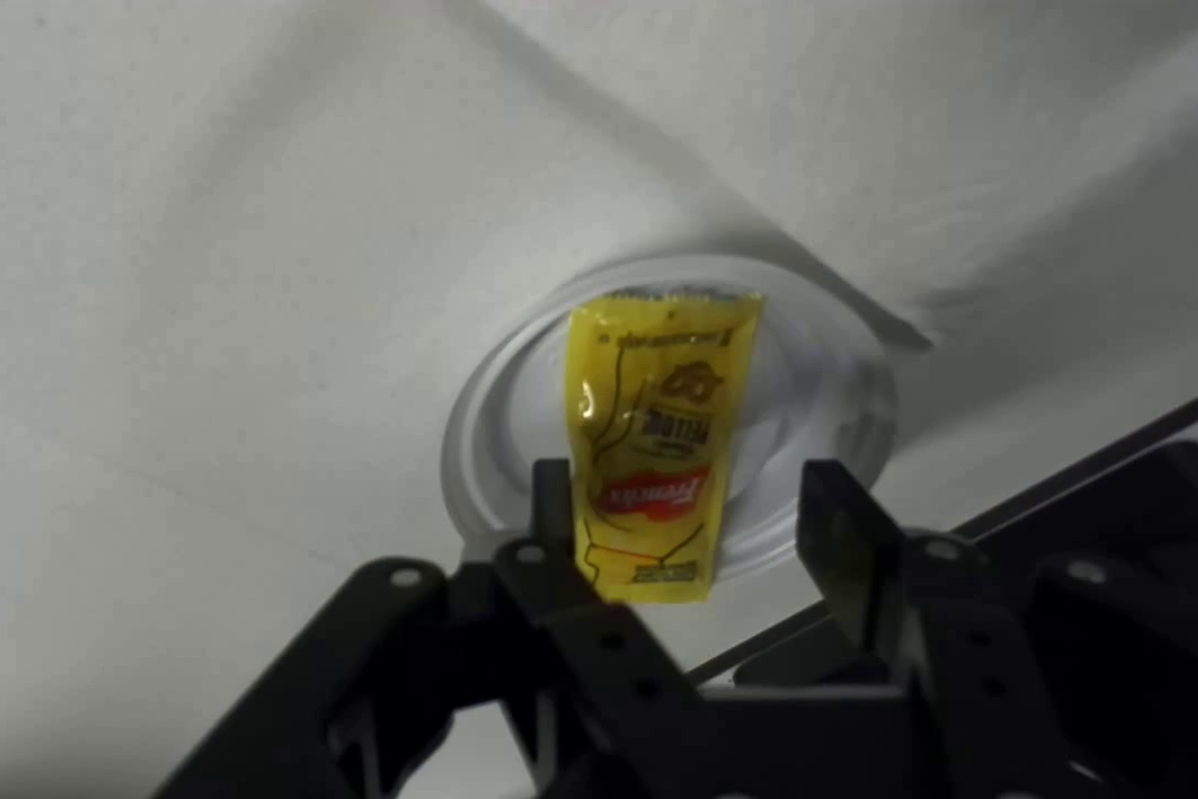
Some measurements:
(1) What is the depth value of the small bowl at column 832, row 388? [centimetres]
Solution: 17.9 cm
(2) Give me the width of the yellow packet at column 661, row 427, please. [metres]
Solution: 0.035 m
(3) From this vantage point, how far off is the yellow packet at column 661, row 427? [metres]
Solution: 0.168 m
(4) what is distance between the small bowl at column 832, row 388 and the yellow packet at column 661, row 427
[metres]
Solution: 0.041 m
